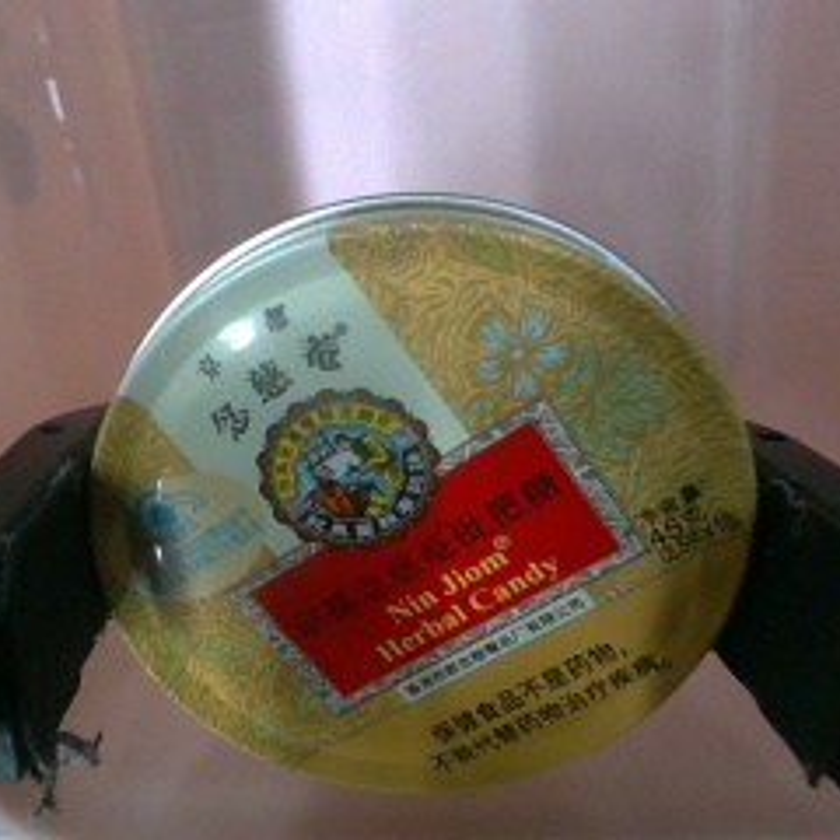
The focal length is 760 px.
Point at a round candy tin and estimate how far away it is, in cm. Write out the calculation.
Pixel: (428, 474)
Endpoints: (99, 491), (754, 491)
Span in the image = 754 - 99 = 655 px
Physical span ≈ 6.9 cm
Distance = focal length * physical span / span in the image = 760 * 6.9 / 655 = 8.0 cm
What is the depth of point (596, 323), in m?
0.072
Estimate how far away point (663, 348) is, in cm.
7.3
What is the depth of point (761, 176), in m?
0.176
